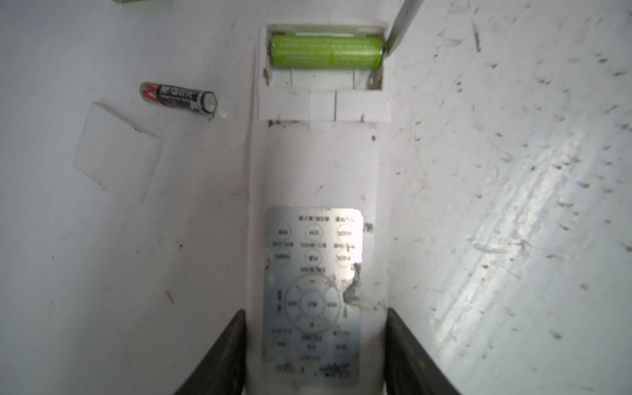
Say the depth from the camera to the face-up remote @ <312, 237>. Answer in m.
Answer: Its depth is about 0.079 m.
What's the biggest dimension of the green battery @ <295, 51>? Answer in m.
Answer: Around 0.042 m, longest side.
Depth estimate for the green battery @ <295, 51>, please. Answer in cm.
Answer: About 8.4 cm.
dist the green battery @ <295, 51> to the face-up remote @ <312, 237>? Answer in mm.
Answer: Estimated: 66 mm.
